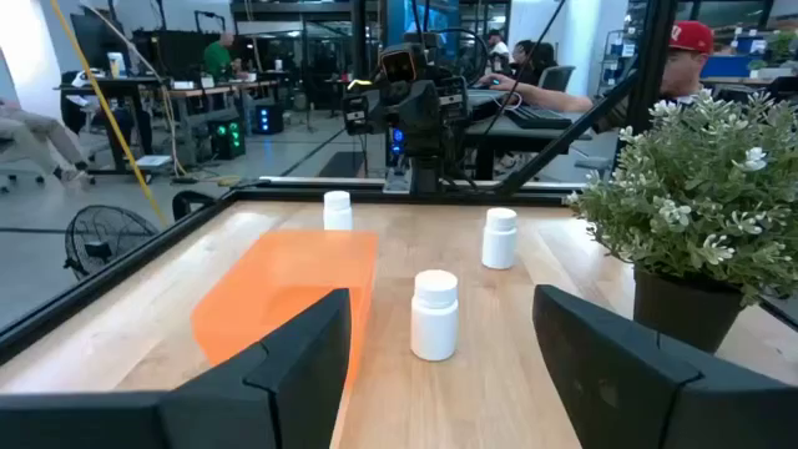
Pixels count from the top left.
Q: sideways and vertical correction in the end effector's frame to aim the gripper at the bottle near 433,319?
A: 1.5 cm right, then 12.8 cm down
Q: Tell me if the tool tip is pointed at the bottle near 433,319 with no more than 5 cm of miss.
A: no
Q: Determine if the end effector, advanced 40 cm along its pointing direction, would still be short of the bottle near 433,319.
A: no
